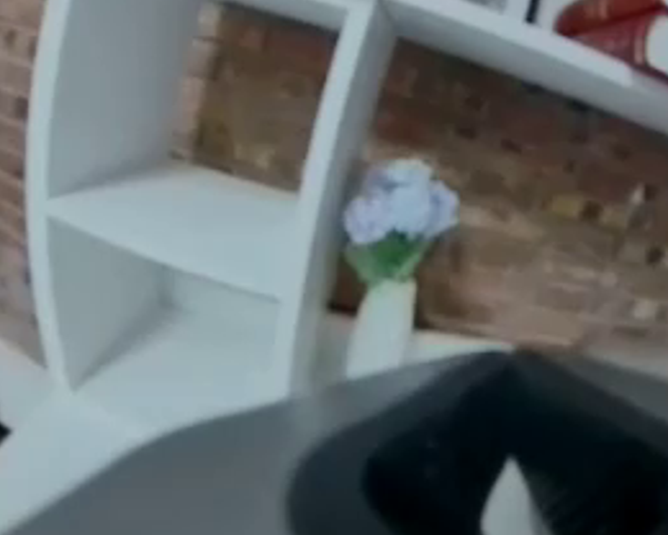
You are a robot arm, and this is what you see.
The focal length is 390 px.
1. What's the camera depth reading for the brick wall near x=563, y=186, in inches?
21.2 in
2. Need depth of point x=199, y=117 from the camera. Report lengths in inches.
24.5 in
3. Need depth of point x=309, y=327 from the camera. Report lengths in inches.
18.5 in
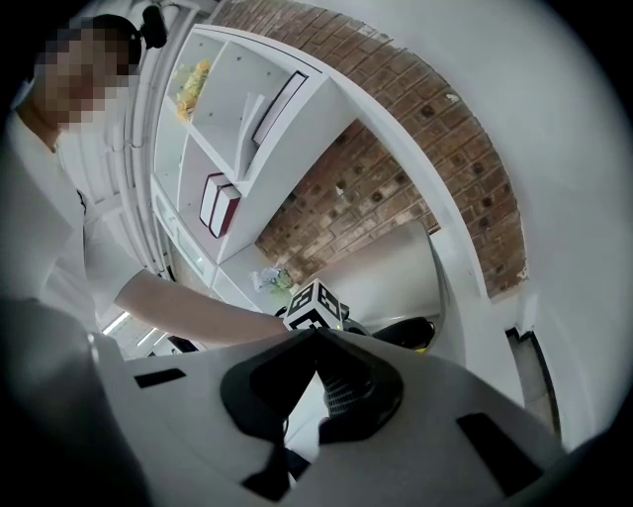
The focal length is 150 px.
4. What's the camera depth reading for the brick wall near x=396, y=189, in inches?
17.5 in
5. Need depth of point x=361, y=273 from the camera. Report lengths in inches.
14.3 in
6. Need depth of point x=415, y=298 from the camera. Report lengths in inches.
12.5 in
